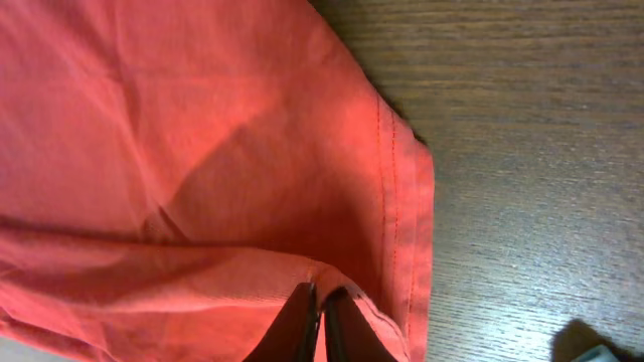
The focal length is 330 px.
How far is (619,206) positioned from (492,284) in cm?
5.9

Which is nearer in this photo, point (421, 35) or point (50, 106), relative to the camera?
point (421, 35)

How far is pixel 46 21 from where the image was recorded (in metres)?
0.178

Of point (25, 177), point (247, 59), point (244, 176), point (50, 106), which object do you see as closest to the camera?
point (247, 59)

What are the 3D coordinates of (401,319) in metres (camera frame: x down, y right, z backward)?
(0.072, 0.043, -0.167)

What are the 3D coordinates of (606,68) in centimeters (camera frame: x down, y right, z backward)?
(-4.2, 10.7, -12.1)

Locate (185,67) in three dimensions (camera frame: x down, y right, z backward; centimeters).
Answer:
(-5.7, -6.8, -16.7)

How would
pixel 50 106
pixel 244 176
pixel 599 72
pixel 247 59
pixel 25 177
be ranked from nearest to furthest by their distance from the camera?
pixel 599 72, pixel 247 59, pixel 244 176, pixel 50 106, pixel 25 177

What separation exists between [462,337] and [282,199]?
4.54 inches

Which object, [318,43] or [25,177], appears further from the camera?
[25,177]

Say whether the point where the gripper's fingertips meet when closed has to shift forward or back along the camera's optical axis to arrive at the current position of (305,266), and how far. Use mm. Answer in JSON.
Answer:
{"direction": "forward", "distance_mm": 78}

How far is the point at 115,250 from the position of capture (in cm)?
21.3

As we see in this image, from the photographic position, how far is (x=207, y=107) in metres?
0.170

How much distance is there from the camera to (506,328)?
6.13 inches

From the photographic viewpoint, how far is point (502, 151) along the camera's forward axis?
138 mm

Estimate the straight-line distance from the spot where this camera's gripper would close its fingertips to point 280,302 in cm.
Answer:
9.0

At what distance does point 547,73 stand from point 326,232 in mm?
119

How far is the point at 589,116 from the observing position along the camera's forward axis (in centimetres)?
12.6

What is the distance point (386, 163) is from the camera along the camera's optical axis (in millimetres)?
151

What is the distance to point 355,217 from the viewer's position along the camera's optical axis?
16.3 centimetres

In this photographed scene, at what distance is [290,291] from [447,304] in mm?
80

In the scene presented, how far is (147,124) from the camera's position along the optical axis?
0.182 m

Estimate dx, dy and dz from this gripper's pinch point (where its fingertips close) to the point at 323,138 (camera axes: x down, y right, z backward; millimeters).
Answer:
(-55, 2, -62)

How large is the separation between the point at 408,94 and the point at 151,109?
0.447 ft

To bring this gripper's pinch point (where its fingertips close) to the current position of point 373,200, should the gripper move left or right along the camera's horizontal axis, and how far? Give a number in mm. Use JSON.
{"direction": "right", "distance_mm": 27}

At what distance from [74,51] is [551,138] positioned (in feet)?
0.795

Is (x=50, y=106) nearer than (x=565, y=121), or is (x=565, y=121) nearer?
(x=565, y=121)
